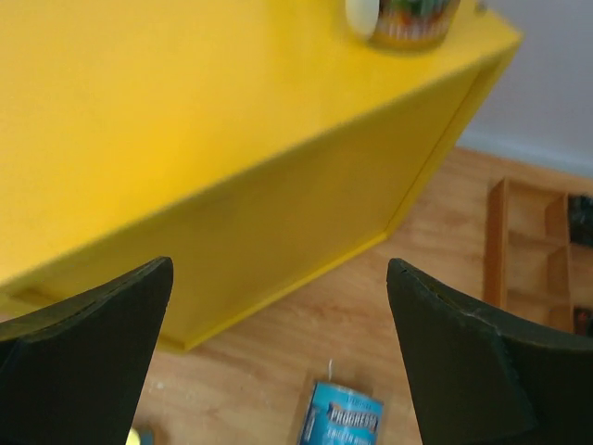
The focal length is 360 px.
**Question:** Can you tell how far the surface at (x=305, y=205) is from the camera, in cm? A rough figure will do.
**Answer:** Approximately 28 cm.

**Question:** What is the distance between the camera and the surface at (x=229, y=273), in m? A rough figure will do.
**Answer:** Depth: 0.32 m.

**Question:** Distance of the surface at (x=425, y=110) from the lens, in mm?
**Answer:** Approximately 247 mm.

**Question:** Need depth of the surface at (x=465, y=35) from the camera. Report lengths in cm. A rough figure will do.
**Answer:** Somewhere near 23 cm.

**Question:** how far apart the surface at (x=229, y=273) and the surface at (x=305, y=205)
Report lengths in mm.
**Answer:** Straight line: 97 mm.

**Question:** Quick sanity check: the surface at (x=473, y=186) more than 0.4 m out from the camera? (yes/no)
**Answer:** Yes

